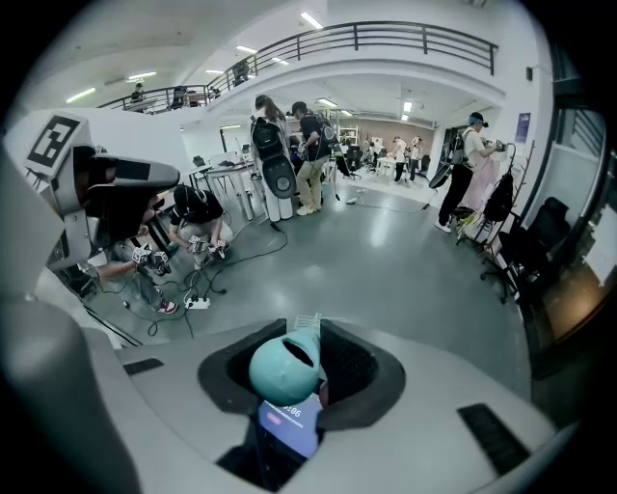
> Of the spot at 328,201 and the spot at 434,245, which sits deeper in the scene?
spot at 328,201
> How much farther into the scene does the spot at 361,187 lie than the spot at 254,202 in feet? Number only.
2.2
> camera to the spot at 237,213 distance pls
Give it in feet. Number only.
7.2
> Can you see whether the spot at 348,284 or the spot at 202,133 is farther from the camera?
spot at 202,133
